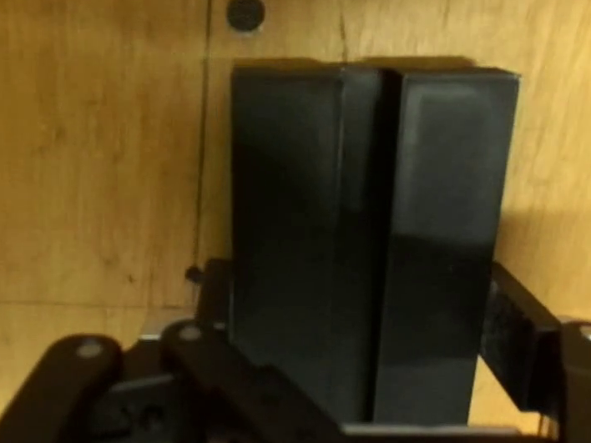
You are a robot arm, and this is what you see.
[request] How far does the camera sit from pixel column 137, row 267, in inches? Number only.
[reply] 6.5
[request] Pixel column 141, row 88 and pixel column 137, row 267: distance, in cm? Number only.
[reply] 4.9
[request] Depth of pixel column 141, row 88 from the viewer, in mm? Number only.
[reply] 147
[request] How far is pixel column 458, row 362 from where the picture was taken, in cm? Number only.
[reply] 15.7
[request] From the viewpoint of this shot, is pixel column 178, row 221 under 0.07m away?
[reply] No
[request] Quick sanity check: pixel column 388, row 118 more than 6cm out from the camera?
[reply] Yes
